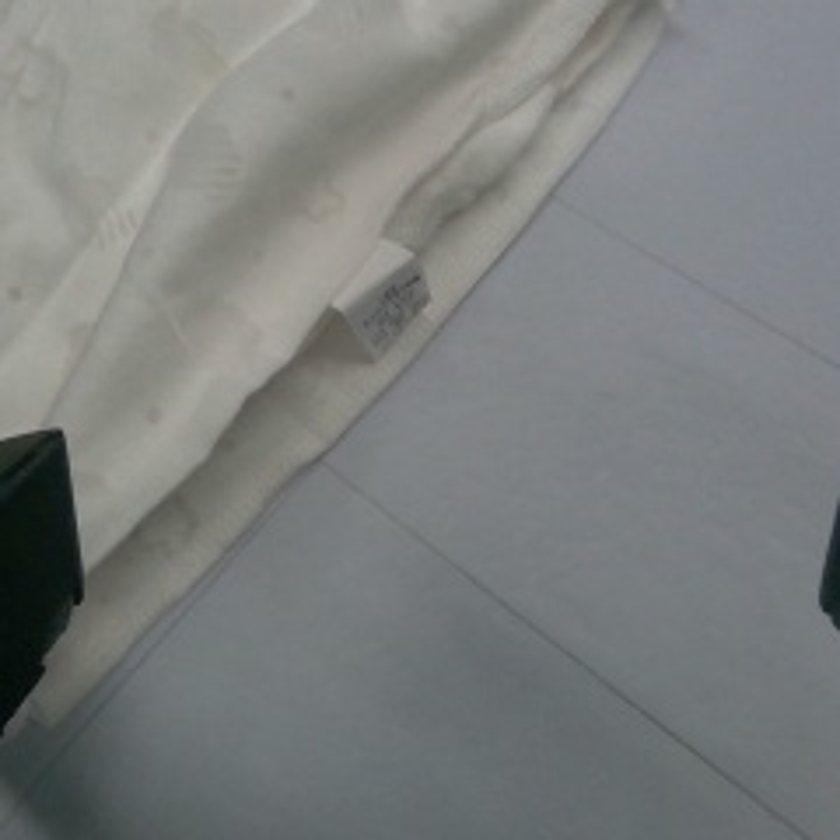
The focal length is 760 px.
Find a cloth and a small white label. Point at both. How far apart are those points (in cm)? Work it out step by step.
Cloth: at (64, 239), depth ≈ 15.2 cm
Small white label: at (386, 295), depth ≈ 16.1 cm
Difference in the image plane ≈ 6.5 cm
Depth difference = 16.1 - 15.2 = 0.9 cm
Distance = √(difference in the image plane² + depth difference²) = √(6.5² + 0.9²) = 6.6 cm
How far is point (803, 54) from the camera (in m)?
0.213
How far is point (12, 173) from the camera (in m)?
0.152
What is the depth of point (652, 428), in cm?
17.1
